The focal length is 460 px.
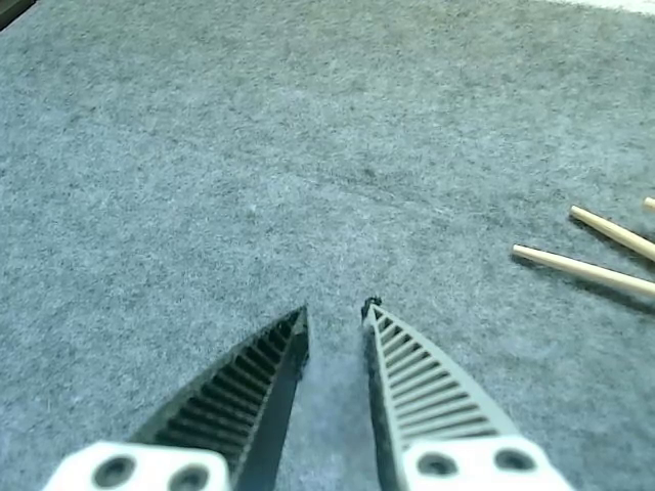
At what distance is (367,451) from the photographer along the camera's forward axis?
16.5 cm

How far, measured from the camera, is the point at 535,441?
0.513 ft

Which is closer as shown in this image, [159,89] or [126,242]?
[126,242]

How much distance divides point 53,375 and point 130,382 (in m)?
0.038

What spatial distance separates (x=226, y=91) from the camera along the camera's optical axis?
0.949ft

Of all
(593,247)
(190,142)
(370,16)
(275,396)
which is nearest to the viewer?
(275,396)

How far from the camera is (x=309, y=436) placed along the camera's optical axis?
171 mm

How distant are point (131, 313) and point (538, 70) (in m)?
0.241

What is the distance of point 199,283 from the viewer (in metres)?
0.217

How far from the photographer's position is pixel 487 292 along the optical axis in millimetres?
187

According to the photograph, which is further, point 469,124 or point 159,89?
point 159,89

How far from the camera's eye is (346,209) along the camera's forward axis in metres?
0.223

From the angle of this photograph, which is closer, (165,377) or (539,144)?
(165,377)

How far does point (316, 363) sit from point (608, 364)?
106 mm

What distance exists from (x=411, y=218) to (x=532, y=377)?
0.083 metres

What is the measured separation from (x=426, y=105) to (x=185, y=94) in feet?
0.500

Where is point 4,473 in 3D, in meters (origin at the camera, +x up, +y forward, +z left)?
(-0.092, 0.186, 0.131)

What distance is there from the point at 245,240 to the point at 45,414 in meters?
0.113

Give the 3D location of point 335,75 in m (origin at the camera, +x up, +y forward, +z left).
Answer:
(0.102, 0.277, -0.005)

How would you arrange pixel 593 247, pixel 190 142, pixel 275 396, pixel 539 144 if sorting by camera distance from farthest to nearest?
pixel 190 142
pixel 539 144
pixel 593 247
pixel 275 396

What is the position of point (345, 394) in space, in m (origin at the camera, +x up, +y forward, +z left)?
(-0.057, 0.176, -0.007)

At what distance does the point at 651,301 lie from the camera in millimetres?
173

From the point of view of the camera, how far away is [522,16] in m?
0.272
